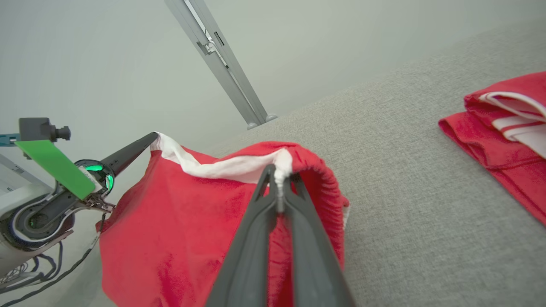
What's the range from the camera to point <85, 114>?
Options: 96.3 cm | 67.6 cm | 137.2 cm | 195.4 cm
67.6 cm
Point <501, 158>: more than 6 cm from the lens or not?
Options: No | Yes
Yes
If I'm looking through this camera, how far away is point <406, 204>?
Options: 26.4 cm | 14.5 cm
14.5 cm
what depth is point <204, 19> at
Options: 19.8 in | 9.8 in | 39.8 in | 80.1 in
19.8 in
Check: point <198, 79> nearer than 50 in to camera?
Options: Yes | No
Yes
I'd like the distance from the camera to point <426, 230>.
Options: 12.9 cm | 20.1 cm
12.9 cm
